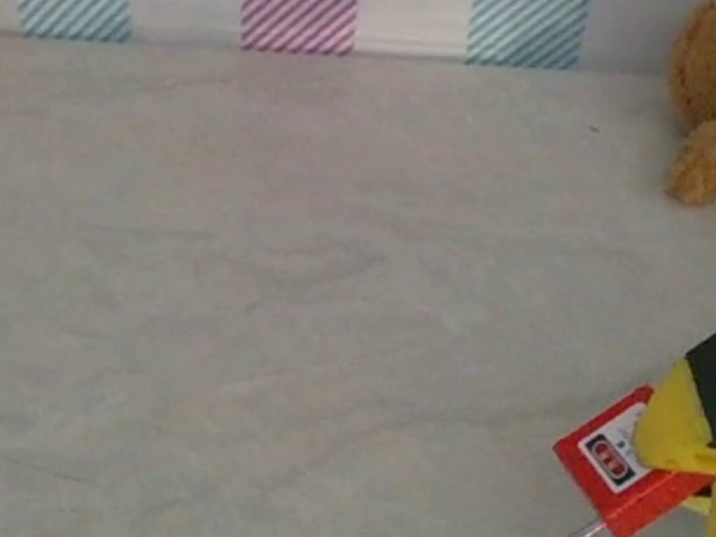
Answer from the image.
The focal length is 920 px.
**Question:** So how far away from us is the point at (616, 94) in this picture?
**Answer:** Approximately 67.8cm.

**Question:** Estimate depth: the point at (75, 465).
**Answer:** Approximately 40.2cm.

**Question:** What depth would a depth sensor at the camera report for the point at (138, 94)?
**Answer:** Approximately 63.6cm.

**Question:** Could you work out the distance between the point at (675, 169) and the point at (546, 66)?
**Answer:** Approximately 17.3cm.

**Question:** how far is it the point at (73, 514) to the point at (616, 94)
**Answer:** Approximately 48.5cm.

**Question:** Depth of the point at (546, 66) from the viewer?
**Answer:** Approximately 71.0cm.

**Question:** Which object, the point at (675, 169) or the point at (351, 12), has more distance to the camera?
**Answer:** The point at (351, 12).

